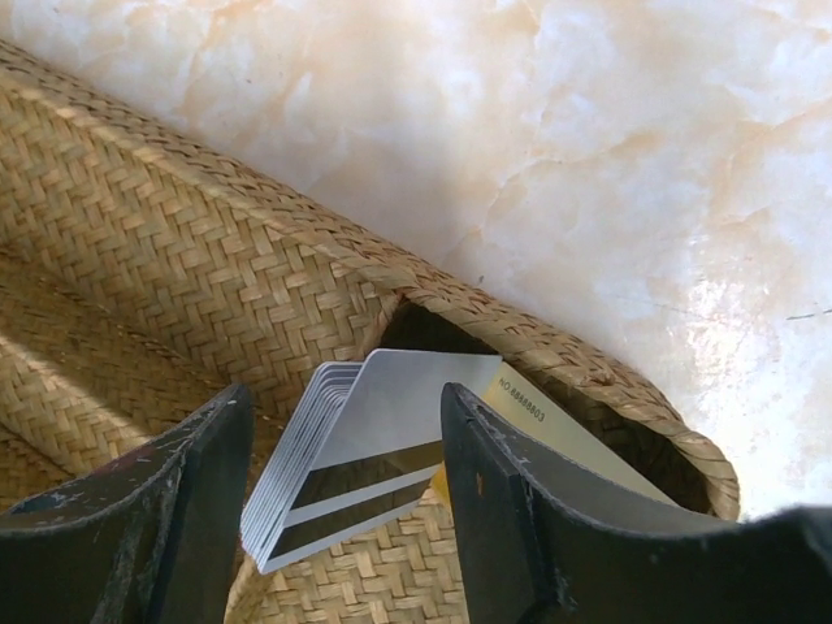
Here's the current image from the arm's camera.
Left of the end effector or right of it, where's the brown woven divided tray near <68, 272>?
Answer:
left
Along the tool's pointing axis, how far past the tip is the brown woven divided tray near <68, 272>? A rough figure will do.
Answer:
approx. 98 mm
